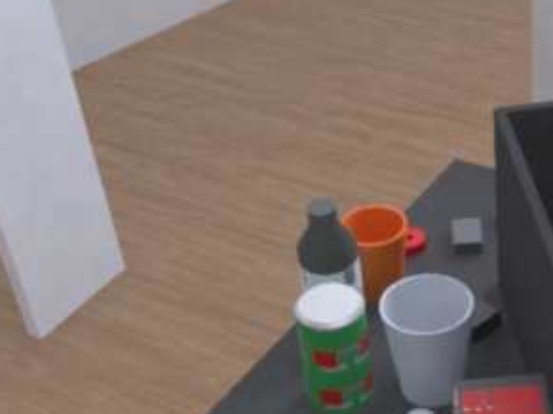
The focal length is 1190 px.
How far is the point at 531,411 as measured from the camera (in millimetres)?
955

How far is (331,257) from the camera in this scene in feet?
3.906

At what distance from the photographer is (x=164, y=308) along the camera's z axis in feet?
9.387

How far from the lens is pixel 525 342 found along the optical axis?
3.796 feet

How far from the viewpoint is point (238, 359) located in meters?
2.672

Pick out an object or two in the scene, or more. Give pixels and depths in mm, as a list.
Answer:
- can (335, 348): 1106 mm
- cup (428, 352): 1099 mm
